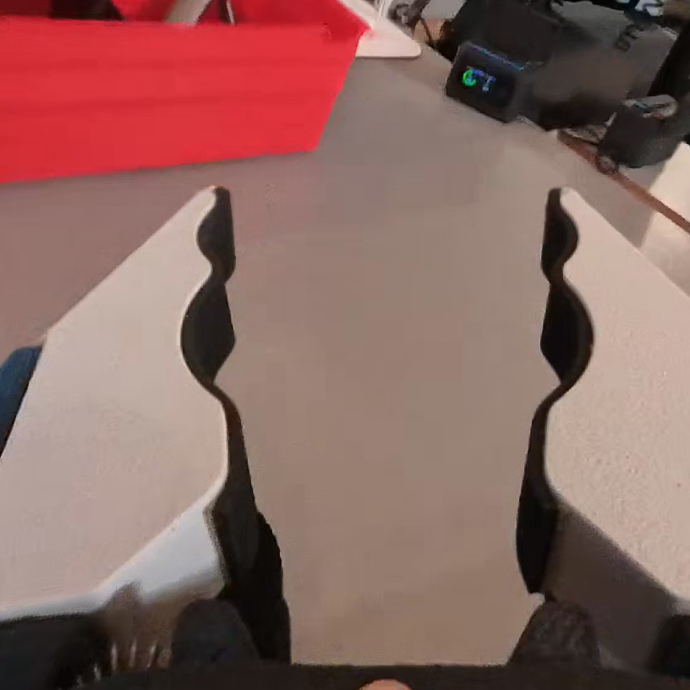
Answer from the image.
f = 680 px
Query: Quick one: point (x=662, y=507) or point (x=619, y=76), which is farther out from the camera? Return JSON.
Result: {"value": "point (x=619, y=76)"}
Query: Can you tell how far point (x=456, y=641) is from the camera? (Unit: inches) Return JSON.
Result: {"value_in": 10.7}
Query: How far apart, point to point, are point (x=662, y=507) and point (x=397, y=19)? (Unit: inches) Return JSON.
Result: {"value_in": 31.5}
Query: Taking depth into account, what's the distance between point (x=655, y=83) and point (x=619, y=76)? (Unit: inches) Return JSON.
Result: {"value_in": 61.2}
